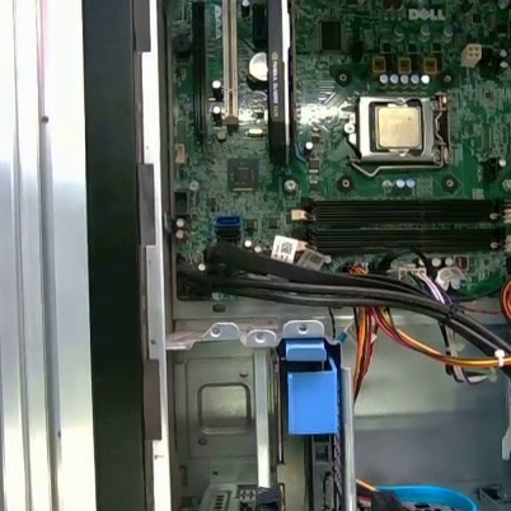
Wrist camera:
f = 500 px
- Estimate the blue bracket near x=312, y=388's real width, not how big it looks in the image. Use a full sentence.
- The blue bracket near x=312, y=388 is approximately 2.2 cm in width.
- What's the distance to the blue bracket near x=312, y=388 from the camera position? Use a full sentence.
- The distance between the lens and the blue bracket near x=312, y=388 is 21.1 cm.
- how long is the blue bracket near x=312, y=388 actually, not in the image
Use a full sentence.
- The actual length of the blue bracket near x=312, y=388 is close to 4.0 cm.
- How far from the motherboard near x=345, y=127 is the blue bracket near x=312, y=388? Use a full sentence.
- As the crow flies, the blue bracket near x=312, y=388 to the motherboard near x=345, y=127 is 21.3 cm.
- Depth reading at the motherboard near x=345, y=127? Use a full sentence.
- Seen from the camera, the motherboard near x=345, y=127 lies at a depth of 34.9 cm.
